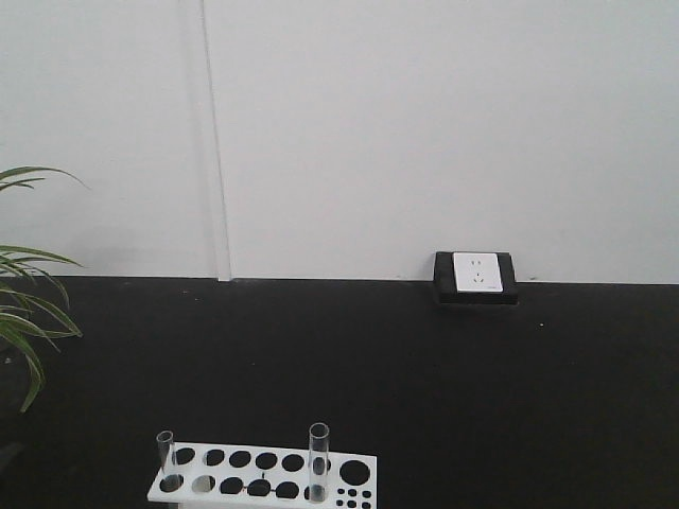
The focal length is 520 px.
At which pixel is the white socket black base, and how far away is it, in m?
(484, 278), 0.997 m
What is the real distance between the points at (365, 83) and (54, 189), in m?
0.64
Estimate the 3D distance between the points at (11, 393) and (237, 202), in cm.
49.0
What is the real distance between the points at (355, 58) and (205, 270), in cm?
51.8
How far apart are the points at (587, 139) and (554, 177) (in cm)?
8.7
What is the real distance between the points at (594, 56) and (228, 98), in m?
0.64
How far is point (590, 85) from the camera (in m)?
0.92
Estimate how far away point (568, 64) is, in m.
0.90
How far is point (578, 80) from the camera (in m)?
0.91
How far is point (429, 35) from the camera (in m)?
0.89
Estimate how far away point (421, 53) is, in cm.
90.0
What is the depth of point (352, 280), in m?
1.08
